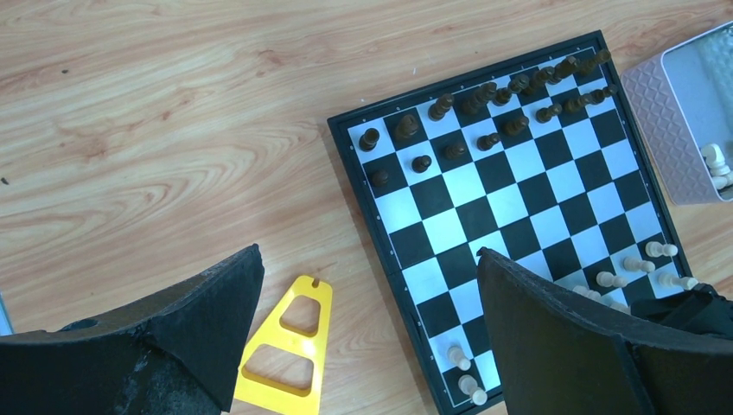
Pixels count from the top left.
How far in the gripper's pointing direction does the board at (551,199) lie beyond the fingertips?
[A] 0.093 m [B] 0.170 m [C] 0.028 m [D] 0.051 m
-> [B]
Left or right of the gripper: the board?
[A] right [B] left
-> [A]
